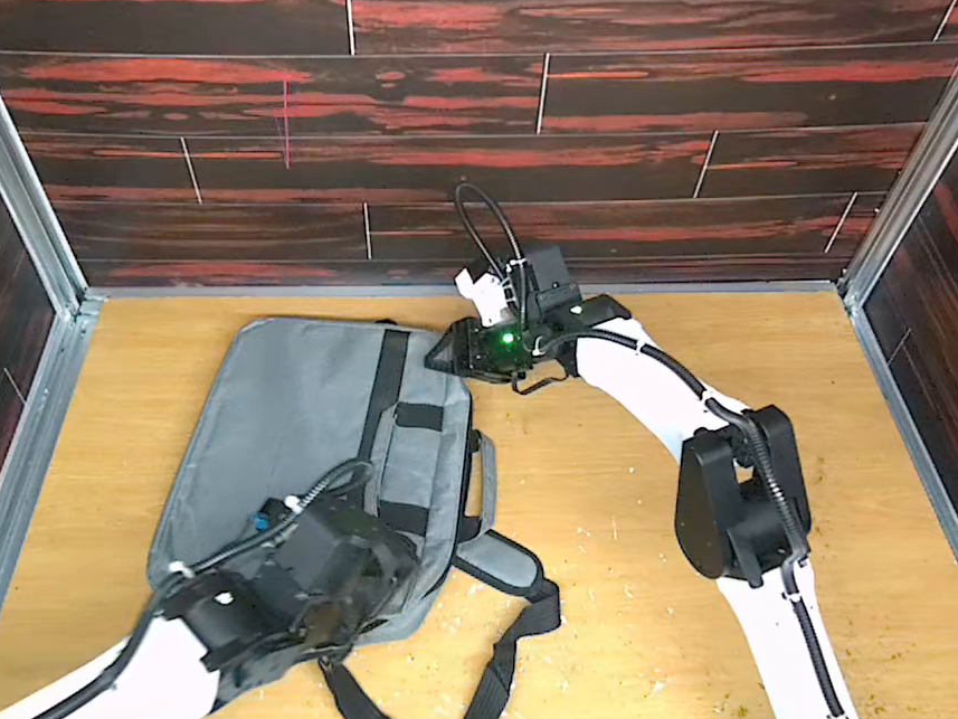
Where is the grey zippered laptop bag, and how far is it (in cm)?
(254, 404), 103.2 cm
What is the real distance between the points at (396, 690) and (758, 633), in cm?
38.1
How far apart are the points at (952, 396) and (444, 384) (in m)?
0.65
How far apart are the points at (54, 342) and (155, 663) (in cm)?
84.2
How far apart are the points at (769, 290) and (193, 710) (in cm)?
104.8
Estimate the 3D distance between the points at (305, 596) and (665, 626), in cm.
48.8
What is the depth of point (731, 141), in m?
1.05
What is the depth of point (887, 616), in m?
0.92
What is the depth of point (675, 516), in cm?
69.6
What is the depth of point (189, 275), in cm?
124.6
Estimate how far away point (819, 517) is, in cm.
98.5
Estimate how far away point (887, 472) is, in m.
1.03
